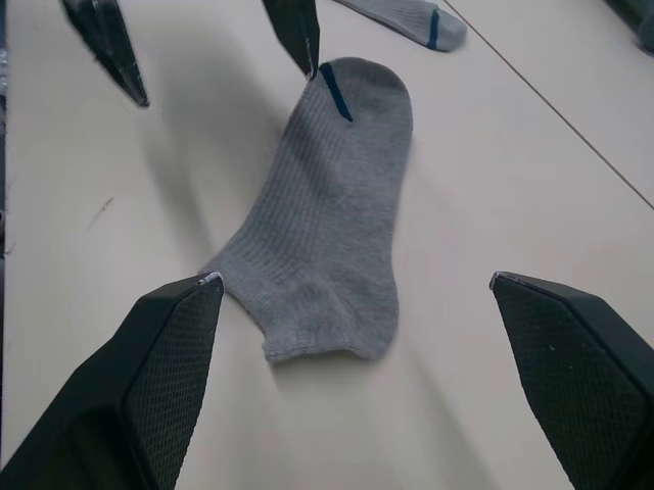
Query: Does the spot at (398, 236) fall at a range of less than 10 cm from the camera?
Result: no
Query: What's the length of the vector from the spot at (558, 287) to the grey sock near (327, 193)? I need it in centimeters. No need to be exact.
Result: 16 cm
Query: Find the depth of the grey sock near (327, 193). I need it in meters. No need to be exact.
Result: 0.23 m
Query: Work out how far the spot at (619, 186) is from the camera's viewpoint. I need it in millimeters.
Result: 304 mm
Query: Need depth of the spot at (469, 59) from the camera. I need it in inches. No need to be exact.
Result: 15 in
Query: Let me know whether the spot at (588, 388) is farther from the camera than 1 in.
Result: yes
